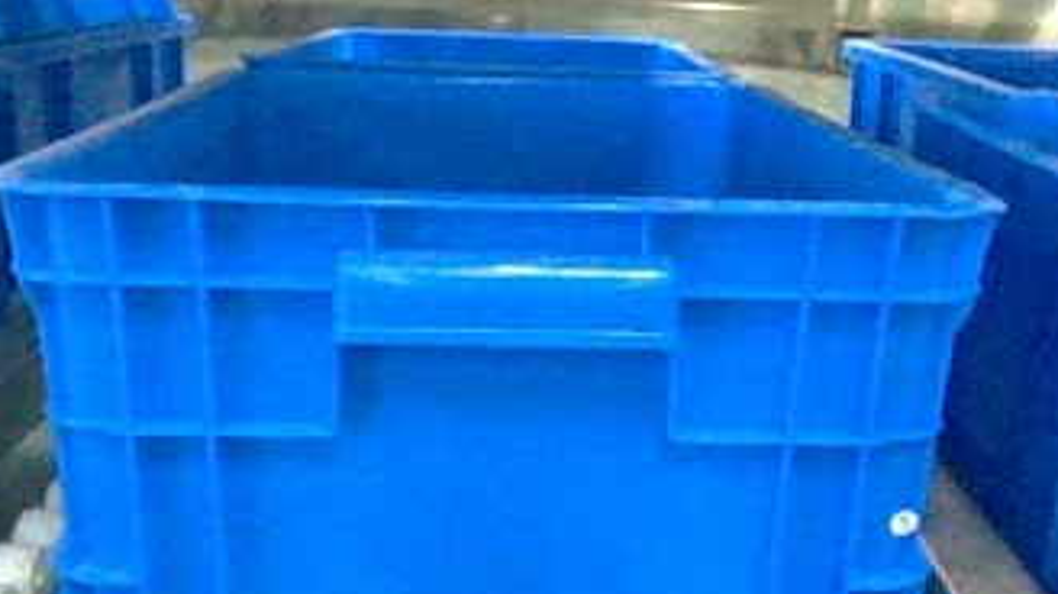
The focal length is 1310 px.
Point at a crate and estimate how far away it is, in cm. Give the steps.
Pixel: (491, 353)
Edge pixels: (40, 343), (953, 343)
Span in pixels = 953 − 40 = 913 px
True span ≈ 29.2 cm
Distance from the camera = focal length × true span / span in pixels = 1310 × 29.2 / 913 = 41.9 cm
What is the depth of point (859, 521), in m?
0.442
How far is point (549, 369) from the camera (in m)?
0.415
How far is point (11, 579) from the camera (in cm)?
52.1
